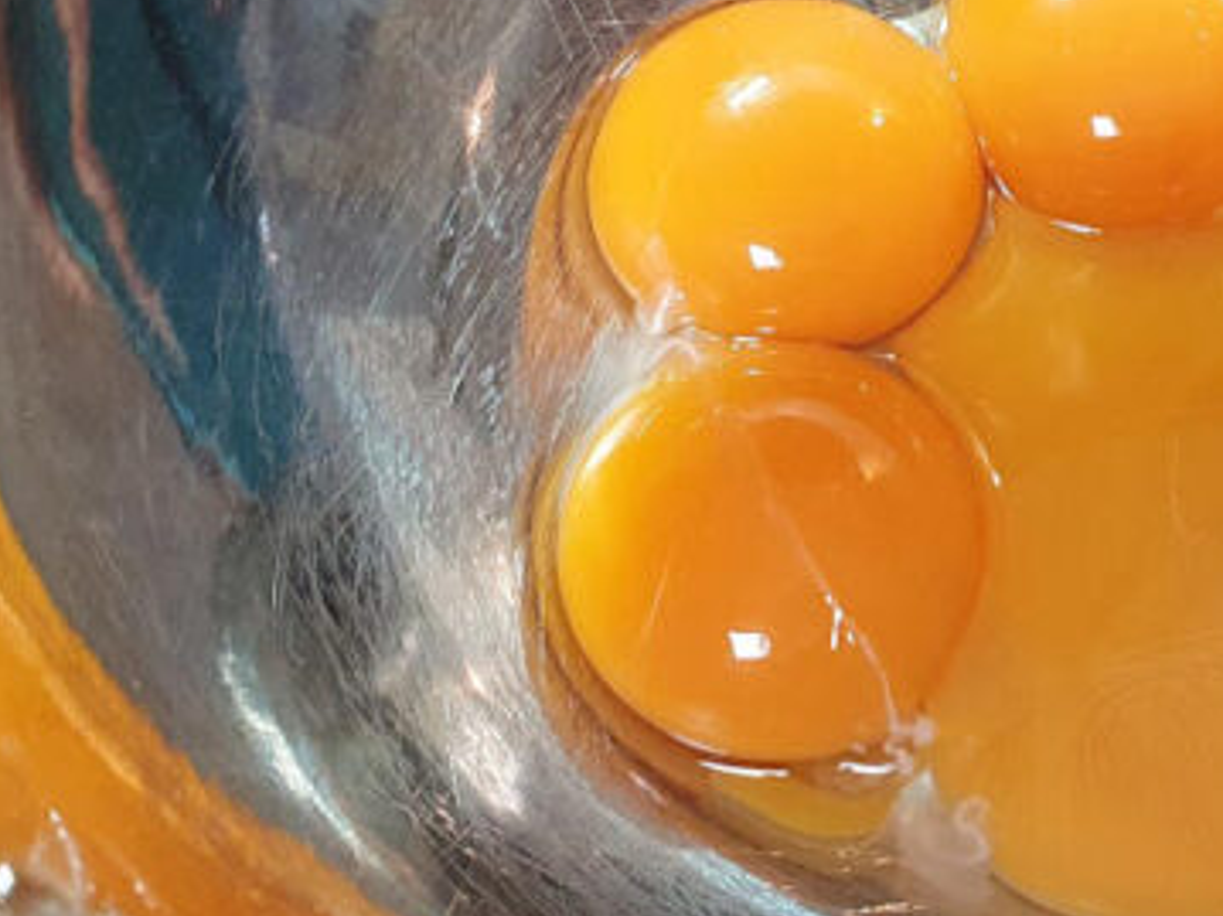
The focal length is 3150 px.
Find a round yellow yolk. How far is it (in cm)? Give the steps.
Position in the image: (771, 553)
Endpoints: (567, 611), (979, 492)
Size in the image = √((979 - 567)² + (611 - 492)²) = 429 px
Physical size ≈ 3.9 cm
Depth = focal length × physical size / size in the image = 3150 × 3.9 / 429 = 28.6 cm
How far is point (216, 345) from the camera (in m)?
0.278
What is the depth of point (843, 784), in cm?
29.2
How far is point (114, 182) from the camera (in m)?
0.273
